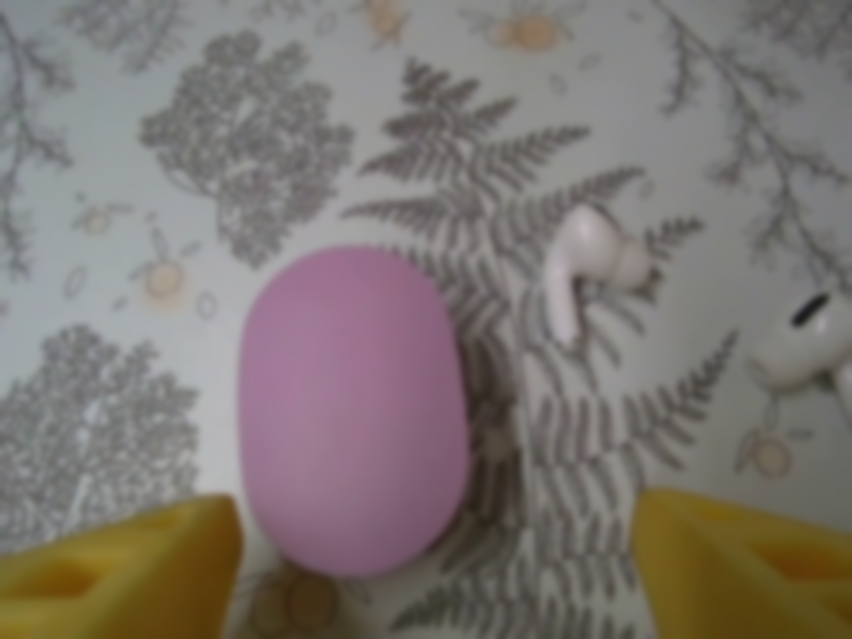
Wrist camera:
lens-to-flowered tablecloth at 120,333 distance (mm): 123
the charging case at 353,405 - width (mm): 42
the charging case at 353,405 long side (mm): 61
